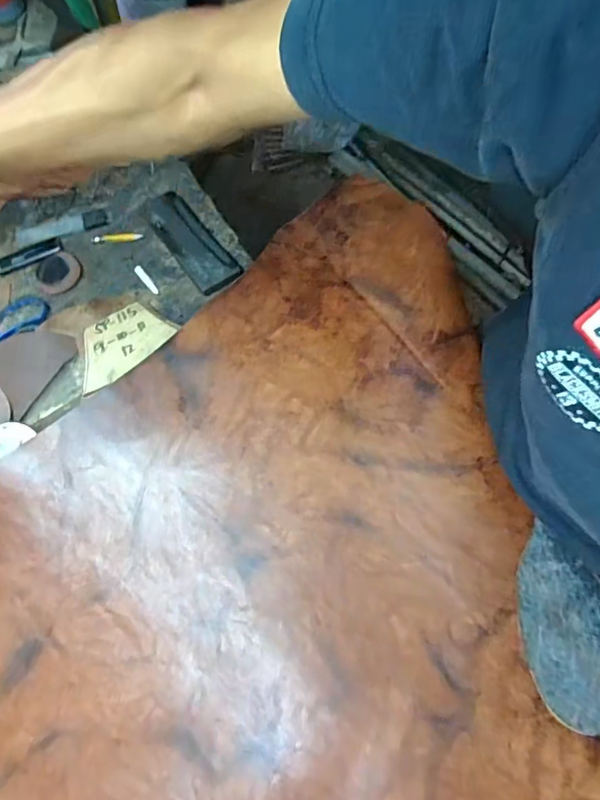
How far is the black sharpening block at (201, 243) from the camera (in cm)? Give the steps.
Edge pixels: (153, 199), (228, 285)
Actual size: about 13.6 cm
Apparent size = sqrt((228 - 153)^2 + (285 - 199)^2) = 114 px
Focal length: about 500 px
Distance = focal length * actual size / apparent size = 500 * 13.6 / 114 = 59.6 cm
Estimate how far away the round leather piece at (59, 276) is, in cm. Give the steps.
Edge pixels: (38, 285), (81, 264)
Actual size: about 5.7 cm
Apparent size = sqrt((81 - 38)^2 + (285 - 264)^2) = 48 px
Distance = focal length * actual size / apparent size = 500 * 5.7 / 48 = 59.4 cm
